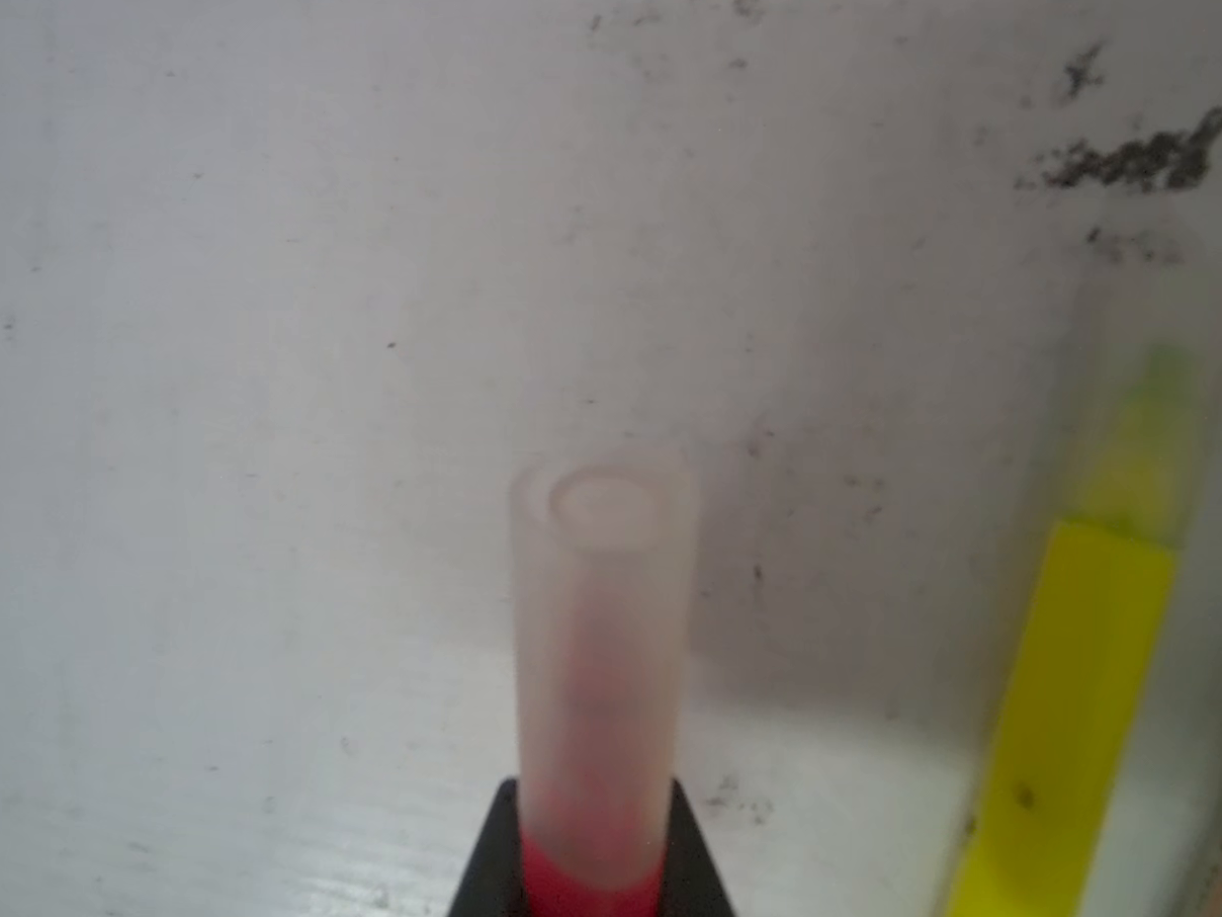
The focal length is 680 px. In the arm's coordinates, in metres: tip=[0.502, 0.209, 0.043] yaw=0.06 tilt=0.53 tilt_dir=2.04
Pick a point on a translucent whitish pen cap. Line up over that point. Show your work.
Translucent whitish pen cap: at (1169, 316)
Going straight down, the gripper lands at: (583, 811)
Offset right in the image ≈ 0.083 m
Offset up in the image ≈ 0.065 m
Image right, in the arm's axes = (cos(yaw), sin(yaw)) = (cos(0.06), sin(0.06)) = (0.998, 0.060)
Image up, in the arm's axes = (-sin(yaw), cos(yaw)) = (-0.060, 0.998)
Move = offset right · image right + offset up · image up = 0.083 · (0.998, 0.060) + 0.065 · (-0.060, 0.998) = (0.079, 0.070) m
Target = tip + move = (0.502, 0.209) + (0.079, 0.070) = (0.581, 0.279) m
Distance to move = √(0.079² + 0.070²) = 0.106 m
Lined up before moving (within 0.02 m)? 0.106 ≥ 0.02, so no
